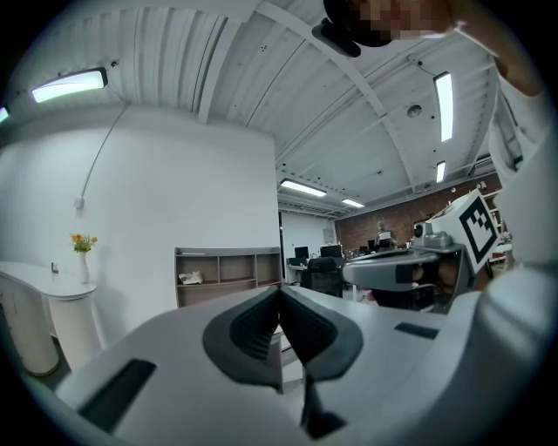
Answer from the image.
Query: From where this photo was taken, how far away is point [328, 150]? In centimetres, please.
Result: 208 cm
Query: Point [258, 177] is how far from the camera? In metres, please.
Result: 1.46 m
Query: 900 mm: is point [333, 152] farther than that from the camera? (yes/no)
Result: Yes
